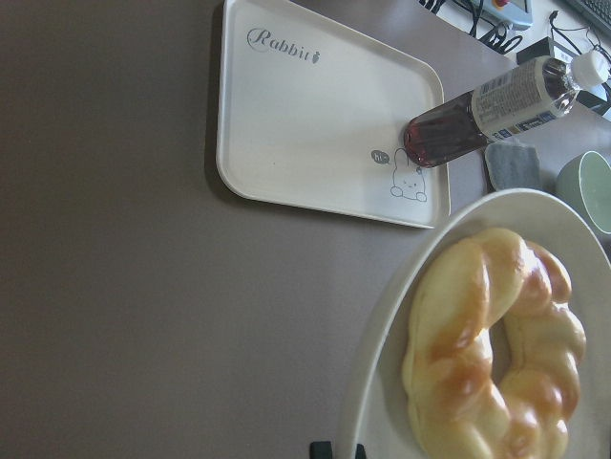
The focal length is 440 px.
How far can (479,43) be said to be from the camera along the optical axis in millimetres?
675

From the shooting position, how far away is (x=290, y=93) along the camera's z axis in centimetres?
46.2

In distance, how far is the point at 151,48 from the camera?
0.39 m

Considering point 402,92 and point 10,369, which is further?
point 402,92

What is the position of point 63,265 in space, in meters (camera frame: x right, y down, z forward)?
(-0.177, 0.024, 0.323)

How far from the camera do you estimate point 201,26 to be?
1.375 feet

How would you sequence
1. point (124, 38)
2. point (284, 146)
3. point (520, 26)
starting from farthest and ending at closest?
point (520, 26), point (284, 146), point (124, 38)

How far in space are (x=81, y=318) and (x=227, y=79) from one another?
0.25 m

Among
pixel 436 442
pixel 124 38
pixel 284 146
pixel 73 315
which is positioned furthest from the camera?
pixel 284 146

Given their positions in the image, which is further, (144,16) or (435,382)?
(144,16)

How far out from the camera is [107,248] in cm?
34.1

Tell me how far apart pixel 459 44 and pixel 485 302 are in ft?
1.90

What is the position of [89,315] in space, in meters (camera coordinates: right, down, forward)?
(-0.160, 0.061, 0.327)

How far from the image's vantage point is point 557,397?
7.59 inches

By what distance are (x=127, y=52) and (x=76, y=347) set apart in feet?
0.80

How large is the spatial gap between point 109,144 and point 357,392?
11.83 inches

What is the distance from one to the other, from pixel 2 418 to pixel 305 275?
0.852 ft

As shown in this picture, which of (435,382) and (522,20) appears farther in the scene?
(522,20)

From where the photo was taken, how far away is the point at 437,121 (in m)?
0.50

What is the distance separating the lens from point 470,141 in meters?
0.48

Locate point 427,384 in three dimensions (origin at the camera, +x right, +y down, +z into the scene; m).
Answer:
(0.047, 0.059, 0.172)

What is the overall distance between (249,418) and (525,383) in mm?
252

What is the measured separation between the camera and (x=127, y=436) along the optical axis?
0.33 m
